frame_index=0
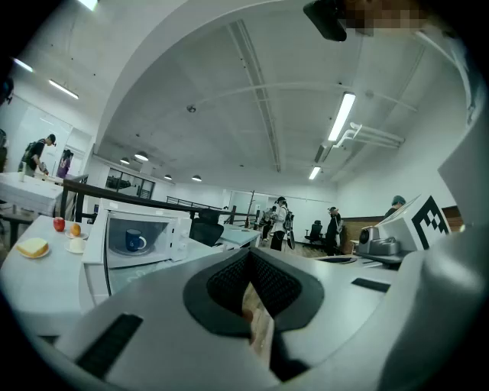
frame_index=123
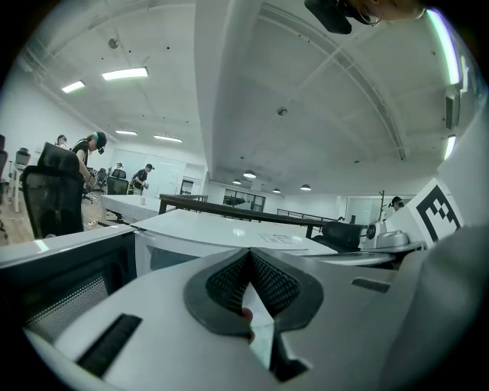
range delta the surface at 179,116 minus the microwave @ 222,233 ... 3.0 m
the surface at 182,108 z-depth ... 2.8 m
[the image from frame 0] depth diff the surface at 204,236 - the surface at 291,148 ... -2.5 m
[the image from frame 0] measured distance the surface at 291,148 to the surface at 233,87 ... 2.5 m
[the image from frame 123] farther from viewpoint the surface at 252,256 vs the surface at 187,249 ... the surface at 187,249
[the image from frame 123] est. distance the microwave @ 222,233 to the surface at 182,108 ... 4.2 m
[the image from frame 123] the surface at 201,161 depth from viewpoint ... 4.7 m
